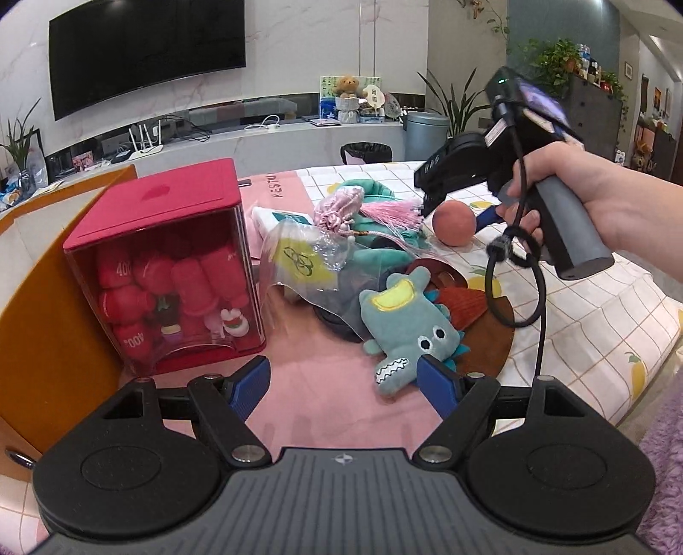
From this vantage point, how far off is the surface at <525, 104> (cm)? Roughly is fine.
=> 19cm
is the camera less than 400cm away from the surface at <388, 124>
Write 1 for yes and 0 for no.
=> 1
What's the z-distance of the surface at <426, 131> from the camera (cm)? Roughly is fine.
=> 156cm
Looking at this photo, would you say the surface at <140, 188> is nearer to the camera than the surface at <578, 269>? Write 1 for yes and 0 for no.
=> 0
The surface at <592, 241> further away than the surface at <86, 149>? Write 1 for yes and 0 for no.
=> 0
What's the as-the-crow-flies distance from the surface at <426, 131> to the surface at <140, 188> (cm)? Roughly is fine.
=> 168cm
